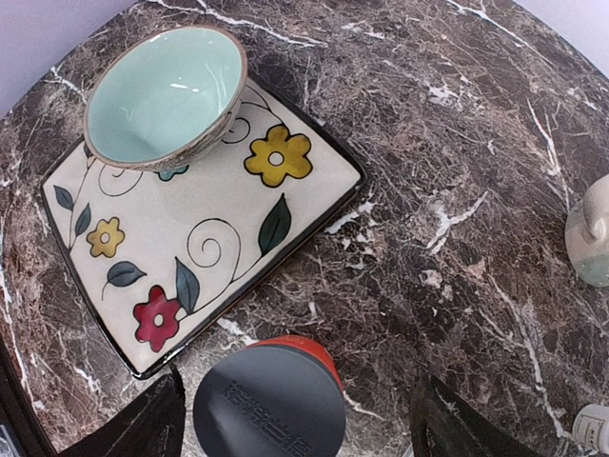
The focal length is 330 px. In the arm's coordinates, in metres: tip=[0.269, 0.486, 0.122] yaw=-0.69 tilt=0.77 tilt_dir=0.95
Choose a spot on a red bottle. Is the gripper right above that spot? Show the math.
Red bottle: pixel (268, 405)
Spot straight below the gripper: (296, 394)
Gap right in the picture ≈ -0.009 m
Gap up in the picture ≈ -0.003 m
Picture right, in the arm's axes = (cos(yaw), sin(yaw)) = (cos(-0.69), sin(-0.69)) = (0.771, -0.637)
Picture up, in the arm's axes = (-sin(yaw), cos(yaw)) = (0.637, 0.771)
Move = gap right * picture right + gap up * picture up = -0.009 * (0.771, -0.637) + (-0.003) * (0.637, 0.771) = (-0.009, 0.003) m
New position = tip + move = (0.269, 0.486) + (-0.009, 0.003) = (0.260, 0.489) m
Length of the move = sqrt((-0.009)^2 + 0.003^2) = 0.009 m
Lined up (within 0.02 m)? 0.009 < 0.02, so yes
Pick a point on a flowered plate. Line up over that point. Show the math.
Flowered plate: pixel (238, 220)
Spot straight below the gripper: (296, 394)
Gap right in the picture ≈ -0.046 m
Gap up in the picture ≈ 0.095 m
Picture right, in the arm's axes = (cos(yaw), sin(yaw)) = (cos(-0.69), sin(-0.69)) = (0.771, -0.637)
Picture up, in the arm's axes = (-sin(yaw), cos(yaw)) = (0.637, 0.771)
Move = gap right * picture right + gap up * picture up = -0.046 * (0.771, -0.637) + 0.095 * (0.637, 0.771) = (0.025, 0.103) m
New position = tip + move = (0.269, 0.486) + (0.025, 0.103) = (0.294, 0.589) m
Length of the move = sqrt(0.025^2 + 0.103^2) = 0.106 m
Lined up to begin with (within 0.02 m)? 0.106 >= 0.02, so no
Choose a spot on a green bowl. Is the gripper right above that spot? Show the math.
Green bowl: pixel (161, 96)
Spot straight below the gripper: (296, 394)
Gap right in the picture ≈ -0.107 m
Gap up in the picture ≈ 0.186 m
Picture right, in the arm's axes = (cos(yaw), sin(yaw)) = (cos(-0.69), sin(-0.69)) = (0.771, -0.637)
Picture up, in the arm's axes = (-sin(yaw), cos(yaw)) = (0.637, 0.771)
Move = gap right * picture right + gap up * picture up = -0.107 * (0.771, -0.637) + 0.186 * (0.637, 0.771) = (0.036, 0.212) m
New position = tip + move = (0.269, 0.486) + (0.036, 0.212) = (0.305, 0.698) m
Length of the move = sqrt(0.036^2 + 0.212^2) = 0.215 m
Lined up (within 0.02 m)? 0.215 >= 0.02, so no
